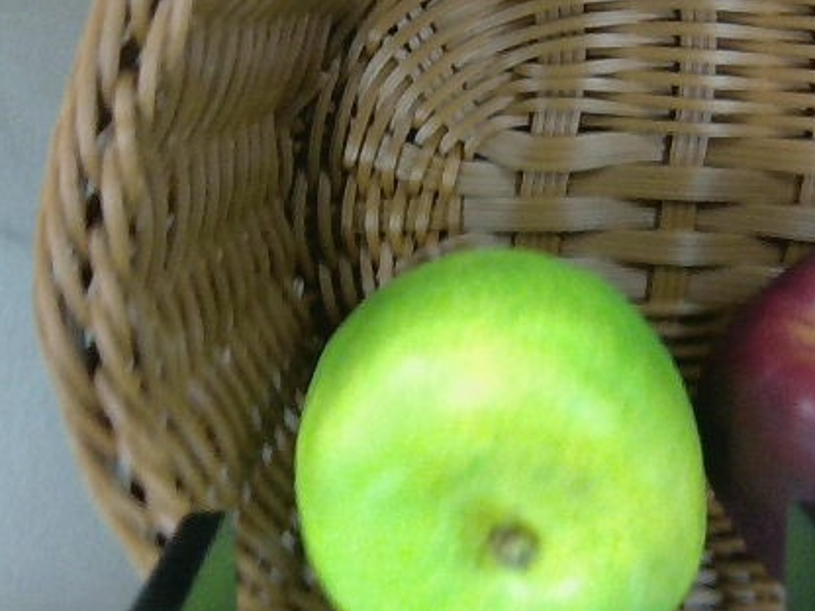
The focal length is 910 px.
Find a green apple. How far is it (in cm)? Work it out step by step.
Position in the image: (500, 482)
Edge pixels: (296, 459), (700, 459)
Span in the image = 700 - 296 = 404 px
Real span ≈ 7.5 cm
Depth = focal length × real span / span in the image = 910 × 7.5 / 404 = 16.9 cm
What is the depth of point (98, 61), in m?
0.142
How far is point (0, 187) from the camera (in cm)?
21.5
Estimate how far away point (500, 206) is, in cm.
21.8
